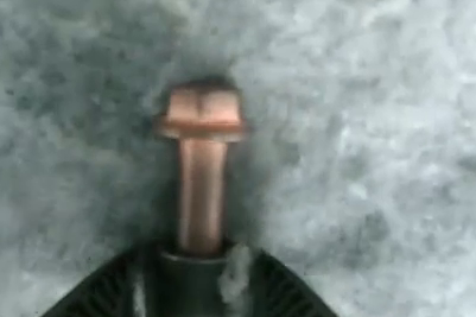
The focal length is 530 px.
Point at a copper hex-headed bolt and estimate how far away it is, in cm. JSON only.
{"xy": [202, 119], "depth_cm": 9.6}
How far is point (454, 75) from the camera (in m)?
0.105
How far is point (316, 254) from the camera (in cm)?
11.6
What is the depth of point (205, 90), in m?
0.098
